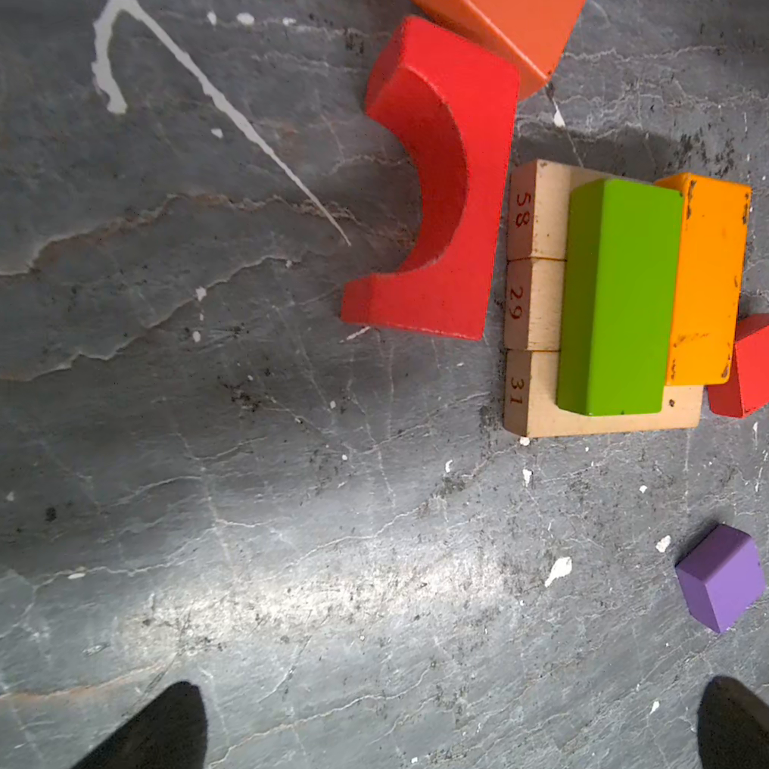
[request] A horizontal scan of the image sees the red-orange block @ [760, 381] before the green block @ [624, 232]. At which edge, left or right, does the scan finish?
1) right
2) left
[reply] 2
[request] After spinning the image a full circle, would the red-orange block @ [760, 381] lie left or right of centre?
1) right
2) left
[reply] 1
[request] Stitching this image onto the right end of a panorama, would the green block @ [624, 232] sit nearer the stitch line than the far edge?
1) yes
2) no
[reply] 2
